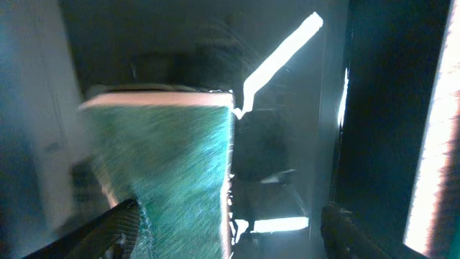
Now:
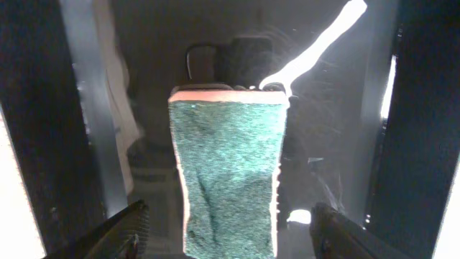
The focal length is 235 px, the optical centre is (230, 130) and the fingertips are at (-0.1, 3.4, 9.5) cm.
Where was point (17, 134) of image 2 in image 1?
out of view
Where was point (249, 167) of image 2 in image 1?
[190, 184]
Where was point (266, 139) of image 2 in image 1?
[209, 149]
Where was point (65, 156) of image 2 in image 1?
out of view
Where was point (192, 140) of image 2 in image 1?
[116, 154]
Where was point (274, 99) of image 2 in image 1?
[217, 101]
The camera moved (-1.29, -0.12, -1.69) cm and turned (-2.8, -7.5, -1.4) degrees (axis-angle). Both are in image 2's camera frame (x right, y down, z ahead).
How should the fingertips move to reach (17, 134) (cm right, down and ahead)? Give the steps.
In image 1: out of view, so can't triangulate
Depth by eye ≈ 10.3 cm
Right of the camera ≈ -9.5 cm
Down from the camera ≈ 0.2 cm
From the fingertips = (right, down, depth) - fingertips = (-9.5, 0.2, 10.3) - (-0.1, 3.4, 9.5) = (-9.4, -3.2, 0.8) cm
If I closed now, would that point be between the fingertips? no
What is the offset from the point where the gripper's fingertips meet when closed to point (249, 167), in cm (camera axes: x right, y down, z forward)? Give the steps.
In image 1: (190, 184)
Lens distortion: small
Without the rotation = (190, 184) rotated by (2.8, 7.5, 1.4) degrees = (220, 171)
Disparity in x = 220 - 249 = -29 px
Pixels from centre = 220 - 230 = -10 px
Depth = (focal length × move right - pixels from centre × move ahead) / disparity = (235 × (-1.29) - (-10) × (-1.69)) / (-29) = (-303.15 - 16.9) / (-29) = -320.05 / (-29) = 11.0 cm
Right of the camera = (x - centre x) × depth / focal length = (249 - 230) × 11.0 / 235 = 0.9 cm
Down from the camera = (y - centre y) × depth / focal length = (167 - 130) × 11.0 / 235 = 1.7 cm
From the fingertips = (right, down, depth) - fingertips = (0.9, 1.7, 11.0) - (-0.1, 3.4, 9.5) = (1.0, -1.7, 1.5) cm
If I closed now, would that point be between the fingertips? no
